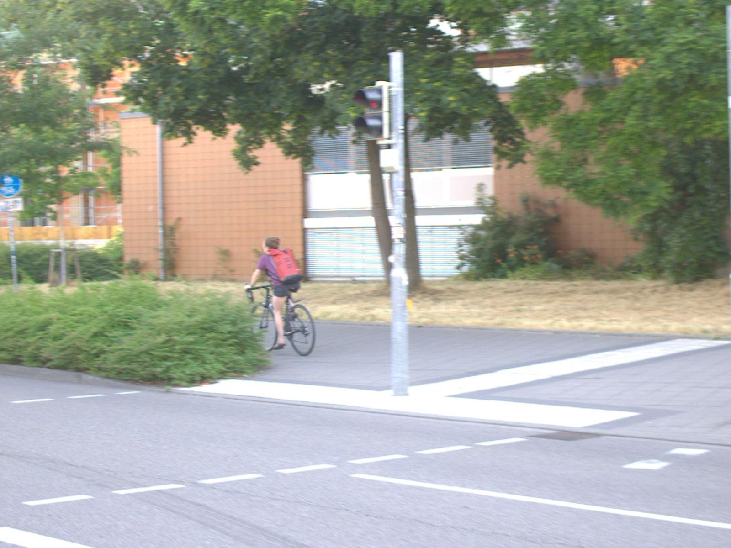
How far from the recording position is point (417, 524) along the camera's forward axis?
9.01 metres

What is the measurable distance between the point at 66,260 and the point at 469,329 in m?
28.4

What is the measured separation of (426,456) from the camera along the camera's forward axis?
38.9 ft

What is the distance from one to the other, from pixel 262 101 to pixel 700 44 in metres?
9.84

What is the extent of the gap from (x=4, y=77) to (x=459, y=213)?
20.1m

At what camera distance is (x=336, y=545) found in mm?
8381

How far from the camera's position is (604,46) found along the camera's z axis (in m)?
21.5

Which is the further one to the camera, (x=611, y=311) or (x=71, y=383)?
(x=611, y=311)

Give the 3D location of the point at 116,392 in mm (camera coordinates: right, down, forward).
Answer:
(-2809, 1320, 17614)

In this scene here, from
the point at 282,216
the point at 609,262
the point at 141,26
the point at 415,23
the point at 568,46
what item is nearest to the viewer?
the point at 568,46

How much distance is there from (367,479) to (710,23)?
39.5 ft

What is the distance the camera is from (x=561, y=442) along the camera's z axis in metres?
12.7

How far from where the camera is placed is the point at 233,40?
83.0 ft

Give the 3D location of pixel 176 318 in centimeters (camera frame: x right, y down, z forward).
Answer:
(-223, 53, 1838)

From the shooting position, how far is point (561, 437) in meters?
13.1

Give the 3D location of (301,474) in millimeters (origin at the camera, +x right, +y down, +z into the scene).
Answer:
(-446, 1399, 10984)

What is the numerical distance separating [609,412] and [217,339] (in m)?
5.77

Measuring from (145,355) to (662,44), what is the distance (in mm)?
8242

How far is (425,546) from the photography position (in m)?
8.32

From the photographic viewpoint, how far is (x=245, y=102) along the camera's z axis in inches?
1186

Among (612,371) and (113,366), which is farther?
(113,366)

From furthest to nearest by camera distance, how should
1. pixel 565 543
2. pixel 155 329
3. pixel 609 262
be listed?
pixel 609 262, pixel 155 329, pixel 565 543

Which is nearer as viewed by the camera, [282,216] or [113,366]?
[113,366]
